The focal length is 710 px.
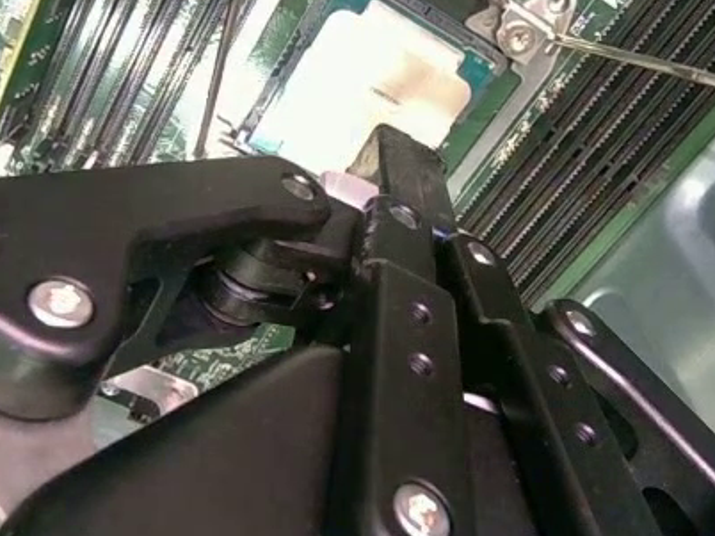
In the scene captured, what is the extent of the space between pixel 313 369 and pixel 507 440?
0.03 metres

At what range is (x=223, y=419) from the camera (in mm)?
72

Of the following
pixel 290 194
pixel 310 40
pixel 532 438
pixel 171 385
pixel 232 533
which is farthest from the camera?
pixel 171 385

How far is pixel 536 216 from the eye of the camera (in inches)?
8.29

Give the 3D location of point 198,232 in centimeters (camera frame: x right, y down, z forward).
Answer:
(-2.1, -0.5, 9.2)

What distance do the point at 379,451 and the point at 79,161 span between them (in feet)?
0.51

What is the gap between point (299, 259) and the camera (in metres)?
0.11

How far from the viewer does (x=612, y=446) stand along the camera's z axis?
0.09 m

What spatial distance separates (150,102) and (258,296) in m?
0.10

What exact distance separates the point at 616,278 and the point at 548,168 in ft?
0.14

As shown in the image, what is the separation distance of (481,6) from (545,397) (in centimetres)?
11.9

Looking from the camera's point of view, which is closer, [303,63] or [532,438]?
[532,438]

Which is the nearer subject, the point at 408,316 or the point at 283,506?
the point at 283,506

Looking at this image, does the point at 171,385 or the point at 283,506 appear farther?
the point at 171,385

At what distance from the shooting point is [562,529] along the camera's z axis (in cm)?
7.6

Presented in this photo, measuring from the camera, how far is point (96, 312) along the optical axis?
0.07 metres

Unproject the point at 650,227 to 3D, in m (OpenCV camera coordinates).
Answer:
(0.088, -0.012, 0.211)

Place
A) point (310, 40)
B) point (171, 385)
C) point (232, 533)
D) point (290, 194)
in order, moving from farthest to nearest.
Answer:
1. point (171, 385)
2. point (310, 40)
3. point (290, 194)
4. point (232, 533)

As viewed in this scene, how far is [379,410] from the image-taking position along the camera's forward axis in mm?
73

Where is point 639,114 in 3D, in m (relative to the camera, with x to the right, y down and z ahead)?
(0.078, -0.042, 0.192)

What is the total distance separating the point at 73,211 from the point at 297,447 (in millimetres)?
37

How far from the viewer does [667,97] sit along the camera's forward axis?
0.621 ft

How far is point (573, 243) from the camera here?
0.22 m
